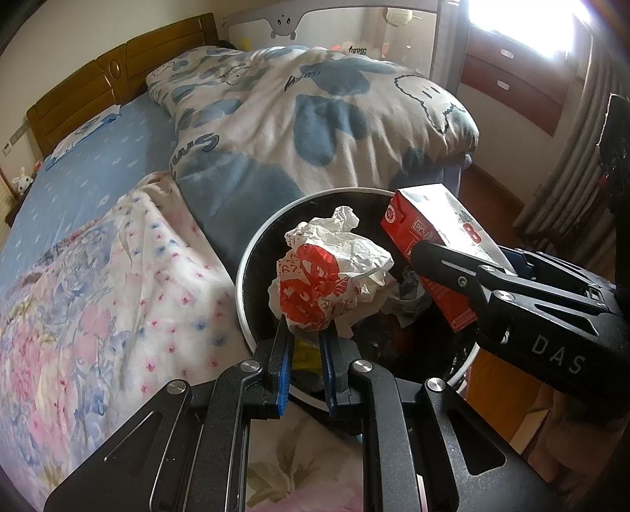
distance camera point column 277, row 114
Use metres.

0.310 metres

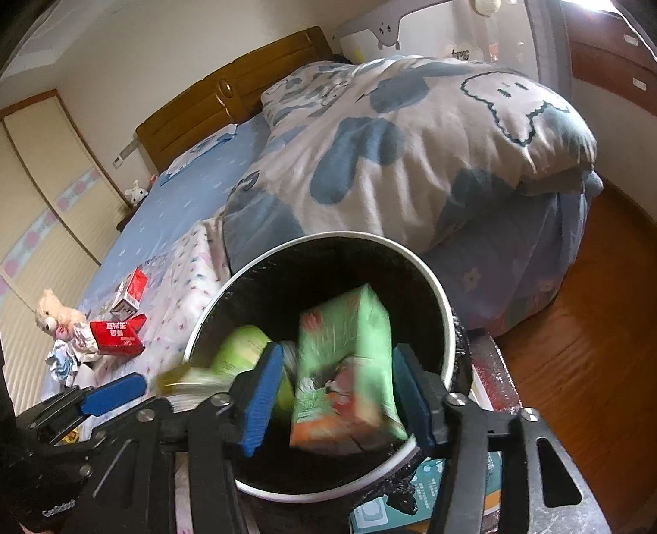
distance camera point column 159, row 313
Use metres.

0.288 metres

